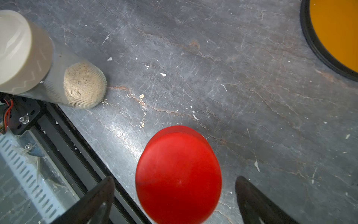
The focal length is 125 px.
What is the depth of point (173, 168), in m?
0.082
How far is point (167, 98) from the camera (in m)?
0.236
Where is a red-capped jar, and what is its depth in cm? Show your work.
Position in the image: (178, 164)
Opposite edges: (135, 174), (221, 174)
Apparent size = 221 - 135 = 86 px
True size ≈ 5.9 cm
Distance from the camera = focal length · true size / apparent size = 125 · 5.9 / 86 = 8.6 cm
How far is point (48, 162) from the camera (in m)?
0.233
